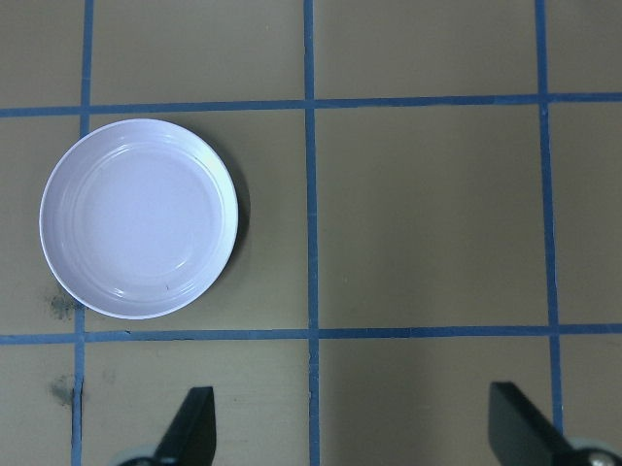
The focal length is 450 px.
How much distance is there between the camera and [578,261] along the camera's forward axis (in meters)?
0.449

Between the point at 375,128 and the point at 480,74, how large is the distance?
12.3 cm

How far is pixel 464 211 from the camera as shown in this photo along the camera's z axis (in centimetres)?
45.7

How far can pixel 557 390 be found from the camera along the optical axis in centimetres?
44.0

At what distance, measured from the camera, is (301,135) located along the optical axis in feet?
1.534

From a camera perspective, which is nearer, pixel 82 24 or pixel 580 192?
pixel 580 192

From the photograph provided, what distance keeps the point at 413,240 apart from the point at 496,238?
3.27 inches

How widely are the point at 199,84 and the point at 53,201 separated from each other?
0.621ft

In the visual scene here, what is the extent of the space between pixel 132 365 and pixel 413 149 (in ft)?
1.183

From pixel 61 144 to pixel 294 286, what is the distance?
11.40 inches

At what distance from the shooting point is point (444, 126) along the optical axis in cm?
46.4

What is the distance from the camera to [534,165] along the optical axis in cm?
45.8

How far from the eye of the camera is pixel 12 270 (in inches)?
18.30

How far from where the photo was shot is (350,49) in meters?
0.473

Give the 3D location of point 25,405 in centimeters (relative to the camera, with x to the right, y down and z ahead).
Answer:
(-29.6, 17.8, 45.4)

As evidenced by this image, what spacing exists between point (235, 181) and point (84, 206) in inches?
6.19

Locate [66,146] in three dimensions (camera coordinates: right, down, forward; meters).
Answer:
(-0.264, -0.089, 0.474)

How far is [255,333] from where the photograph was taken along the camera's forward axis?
1.484 ft

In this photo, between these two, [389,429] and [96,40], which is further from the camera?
[96,40]

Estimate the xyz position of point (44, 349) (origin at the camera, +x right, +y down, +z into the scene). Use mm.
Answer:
(-278, 122, 458)
